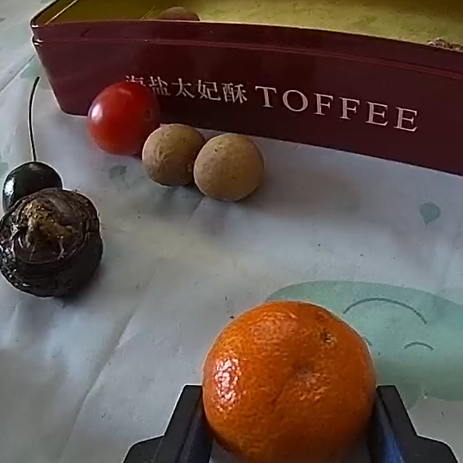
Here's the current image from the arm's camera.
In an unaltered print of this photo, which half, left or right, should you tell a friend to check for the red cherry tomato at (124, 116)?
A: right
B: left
B
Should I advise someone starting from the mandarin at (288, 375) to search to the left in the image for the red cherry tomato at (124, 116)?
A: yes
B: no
A
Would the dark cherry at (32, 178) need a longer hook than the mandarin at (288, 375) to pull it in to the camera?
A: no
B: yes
B
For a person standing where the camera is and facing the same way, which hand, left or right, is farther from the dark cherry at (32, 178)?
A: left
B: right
B
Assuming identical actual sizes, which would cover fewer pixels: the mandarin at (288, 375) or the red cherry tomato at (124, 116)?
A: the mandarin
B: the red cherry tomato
B
